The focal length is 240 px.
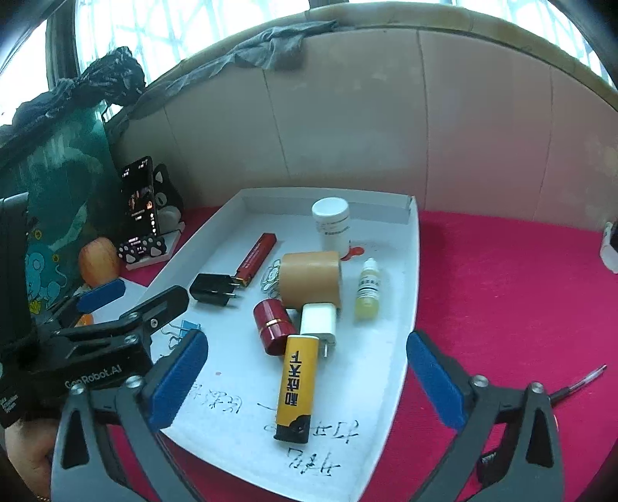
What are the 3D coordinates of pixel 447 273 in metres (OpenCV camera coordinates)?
(0.145, 0.013, 0.216)

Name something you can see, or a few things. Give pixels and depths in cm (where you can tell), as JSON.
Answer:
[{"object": "tray", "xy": [413, 270], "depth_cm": 18.6}, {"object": "yellow lighter", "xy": [297, 386], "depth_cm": 14.4}, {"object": "pen", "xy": [579, 382]}, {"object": "small dropper bottle", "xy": [369, 290], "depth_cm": 19.6}, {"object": "red cylinder", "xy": [272, 323], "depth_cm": 18.1}, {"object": "white charger", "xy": [318, 321], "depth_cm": 17.5}]

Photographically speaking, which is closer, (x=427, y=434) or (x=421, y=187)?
(x=427, y=434)

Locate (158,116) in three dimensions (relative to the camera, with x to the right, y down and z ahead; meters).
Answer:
(-0.259, -0.253, 0.298)

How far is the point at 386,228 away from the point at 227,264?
20.2 centimetres

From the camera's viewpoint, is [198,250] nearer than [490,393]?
No

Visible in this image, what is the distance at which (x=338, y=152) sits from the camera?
28.8cm

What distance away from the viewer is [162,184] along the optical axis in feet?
1.073

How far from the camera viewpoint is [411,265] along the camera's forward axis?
0.200 metres

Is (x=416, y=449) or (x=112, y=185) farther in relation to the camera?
(x=112, y=185)

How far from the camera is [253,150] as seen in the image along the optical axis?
12.48 inches

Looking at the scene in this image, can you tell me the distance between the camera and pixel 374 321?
0.639ft

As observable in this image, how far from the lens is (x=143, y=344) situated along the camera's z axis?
0.297ft

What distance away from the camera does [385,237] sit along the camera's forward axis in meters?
0.271

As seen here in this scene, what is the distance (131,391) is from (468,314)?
24.1 cm

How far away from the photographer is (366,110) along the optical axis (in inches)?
9.39

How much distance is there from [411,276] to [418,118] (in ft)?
0.630

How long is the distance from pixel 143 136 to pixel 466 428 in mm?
546
